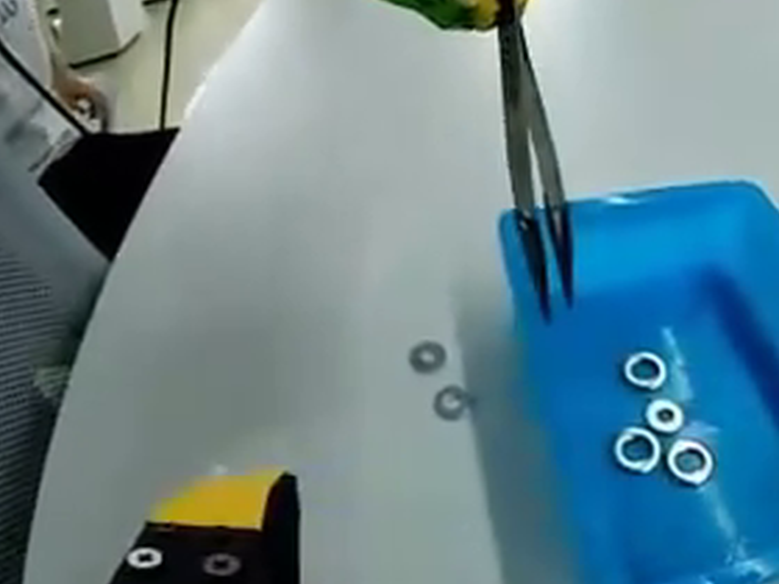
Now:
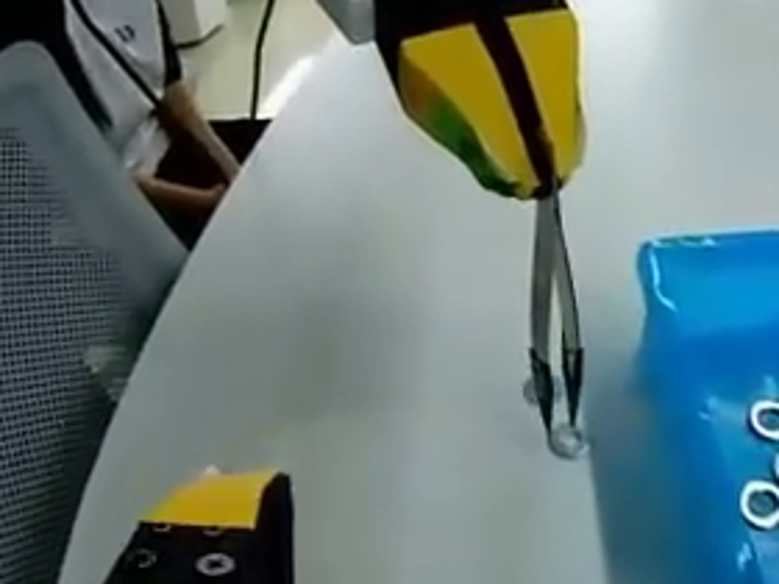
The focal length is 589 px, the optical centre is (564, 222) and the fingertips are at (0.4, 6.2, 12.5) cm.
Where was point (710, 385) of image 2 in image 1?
[582, 340]
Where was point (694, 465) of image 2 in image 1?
[567, 416]
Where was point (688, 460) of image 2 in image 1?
[561, 411]
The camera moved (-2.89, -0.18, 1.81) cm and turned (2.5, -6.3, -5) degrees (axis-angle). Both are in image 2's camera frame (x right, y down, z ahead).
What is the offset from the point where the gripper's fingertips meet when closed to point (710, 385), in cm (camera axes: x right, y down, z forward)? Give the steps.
In image 1: (582, 340)
Lens distortion: too large to triangulate
Estimated depth ≈ 23.3 cm
Right of the camera ≈ 6.1 cm
Down from the camera ≈ 6.8 cm
From the fingertips = (right, down, depth) - fingertips = (6.1, 6.8, 23.3) - (0.4, 6.2, 12.5) = (5.7, 0.6, 10.8) cm
Between the fingers? no
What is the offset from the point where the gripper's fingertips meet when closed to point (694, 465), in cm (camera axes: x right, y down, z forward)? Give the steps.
In image 1: (567, 416)
Lens distortion: too large to triangulate
Estimated depth ≈ 17.0 cm
Right of the camera ≈ 4.1 cm
Down from the camera ≈ 7.6 cm
From the fingertips = (right, down, depth) - fingertips = (4.1, 7.6, 17.0) - (0.4, 6.2, 12.5) = (3.7, 1.4, 4.5) cm
Between the fingers? no
